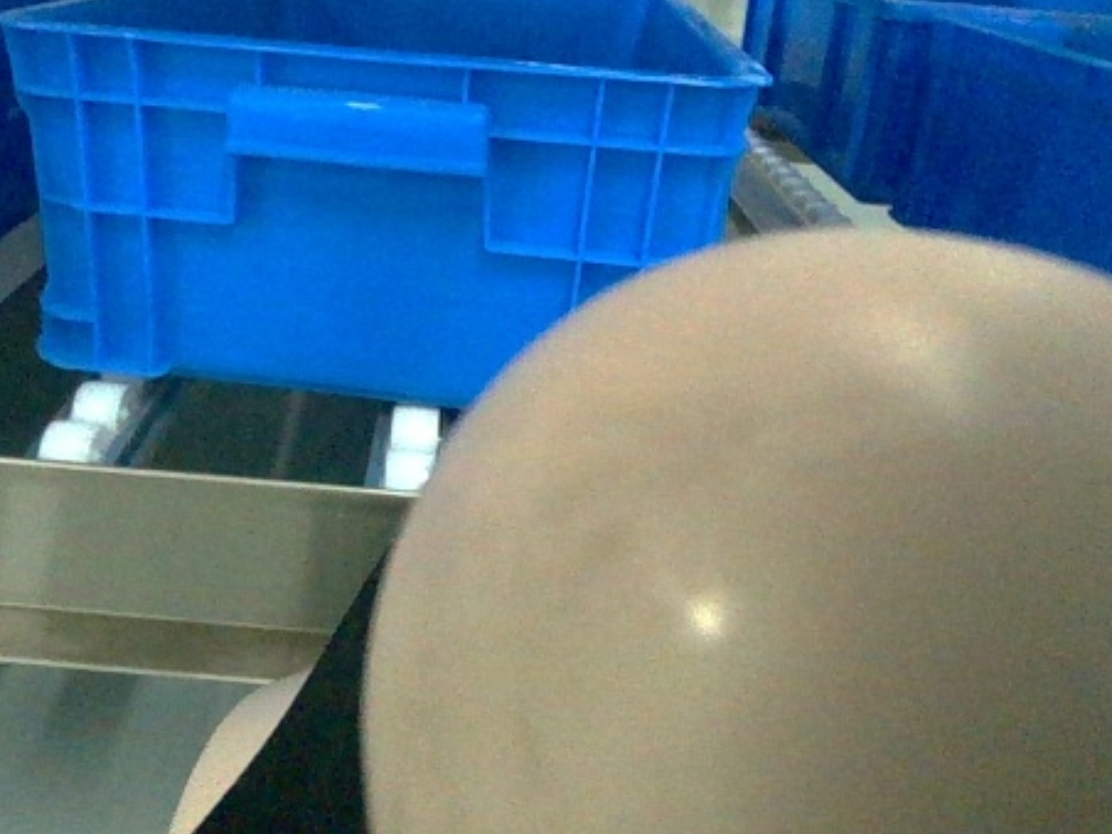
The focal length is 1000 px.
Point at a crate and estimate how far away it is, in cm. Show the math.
Location: (333, 175)
Edge pixels: (37, 155), (727, 206)
Apparent span = sqrt((727 - 37)**2 + (206 - 155)**2) = 692 px
Actual span ~ 29.1 cm
Depth = focal length * actual span / apparent span = 1000 * 29.1 / 692 = 42.1 cm
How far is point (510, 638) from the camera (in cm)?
7.4
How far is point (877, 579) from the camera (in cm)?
6.3
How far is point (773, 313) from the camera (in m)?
0.077
